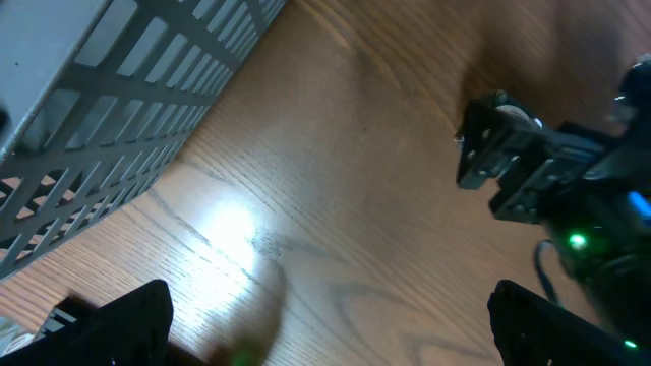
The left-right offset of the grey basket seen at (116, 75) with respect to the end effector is 8.3 cm to the left.
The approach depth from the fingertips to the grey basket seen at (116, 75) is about 6.5 cm.
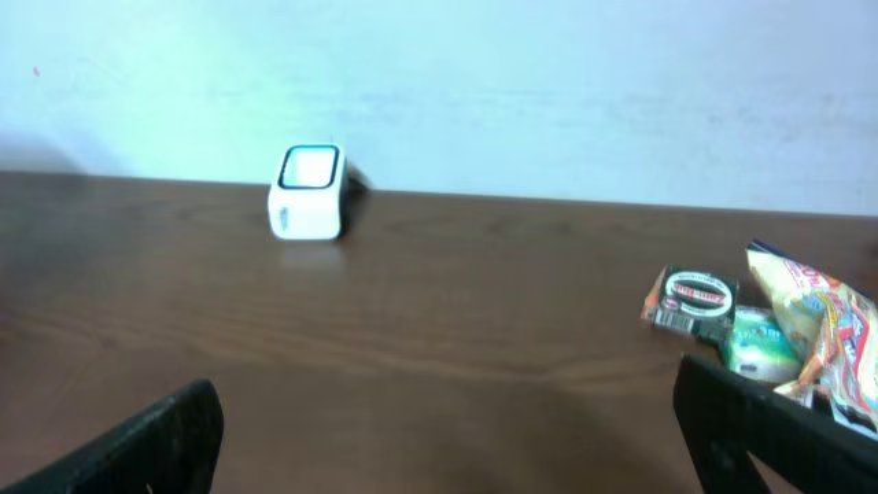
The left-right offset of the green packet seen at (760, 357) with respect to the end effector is 28.0 cm to the right.
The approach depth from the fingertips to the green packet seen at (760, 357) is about 23.7 cm.
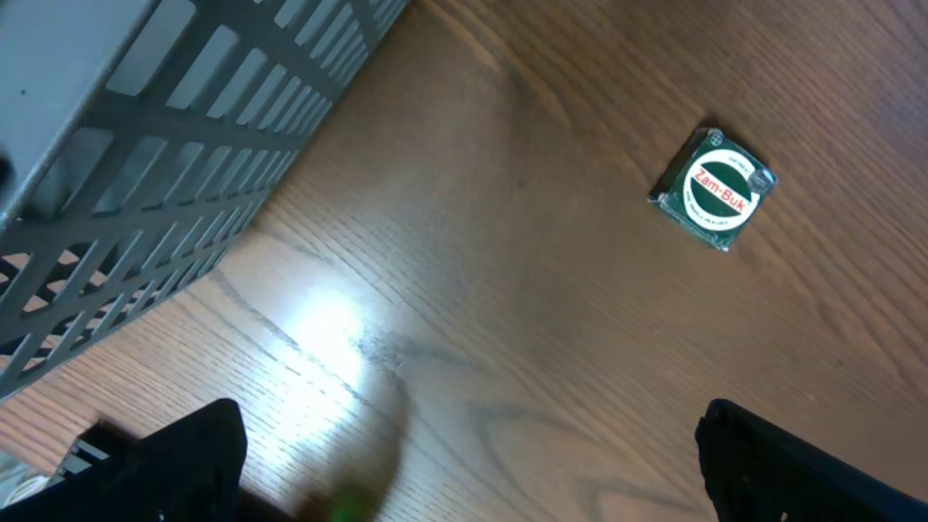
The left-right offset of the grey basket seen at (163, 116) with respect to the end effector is 8.5 cm to the left.
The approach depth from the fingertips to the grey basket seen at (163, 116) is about 6.6 cm.
